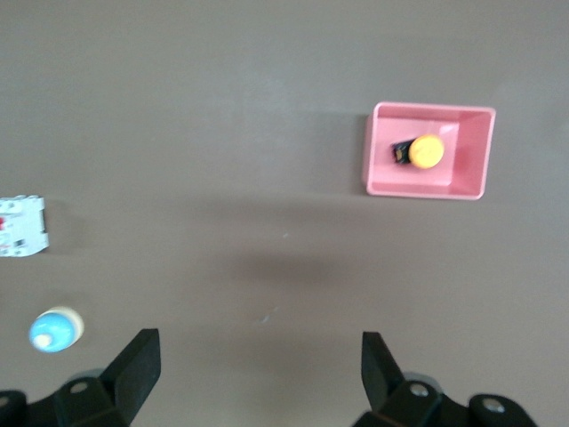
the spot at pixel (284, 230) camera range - 503 millimetres.
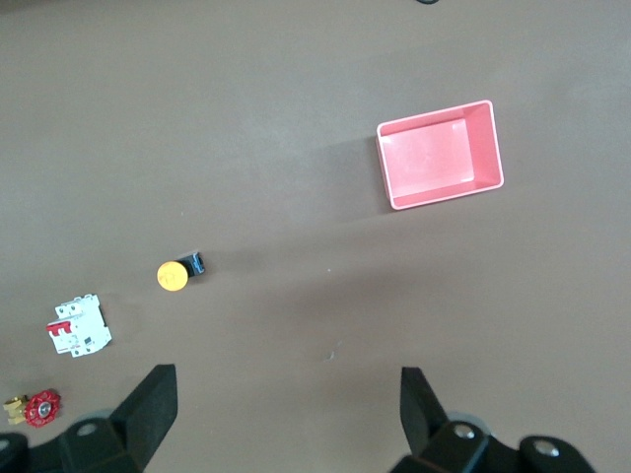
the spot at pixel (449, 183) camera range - 546 millimetres.
